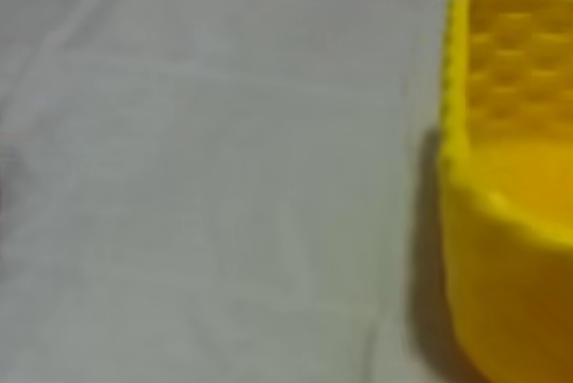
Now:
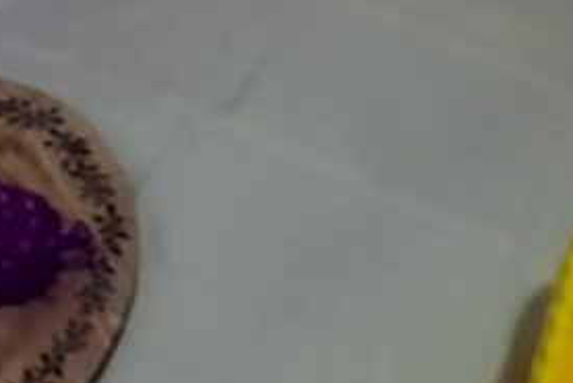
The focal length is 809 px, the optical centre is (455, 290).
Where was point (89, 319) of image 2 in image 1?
out of view
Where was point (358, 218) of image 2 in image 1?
[226, 99]
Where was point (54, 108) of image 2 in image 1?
out of view
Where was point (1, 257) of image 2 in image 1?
out of view
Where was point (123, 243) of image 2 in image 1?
out of view
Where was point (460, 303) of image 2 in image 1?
[353, 149]
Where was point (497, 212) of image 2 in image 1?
[372, 71]
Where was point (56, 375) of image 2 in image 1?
out of view
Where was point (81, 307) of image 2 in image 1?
out of view
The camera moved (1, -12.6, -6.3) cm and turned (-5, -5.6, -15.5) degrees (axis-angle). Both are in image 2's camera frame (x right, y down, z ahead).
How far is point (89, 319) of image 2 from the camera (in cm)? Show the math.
In image 1: out of view, so can't triangulate
Depth by eye: about 39.5 cm
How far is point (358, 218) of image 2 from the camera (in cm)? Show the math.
In image 1: (226, 99)
Lens distortion: too large to triangulate
Depth by eye: about 49.4 cm
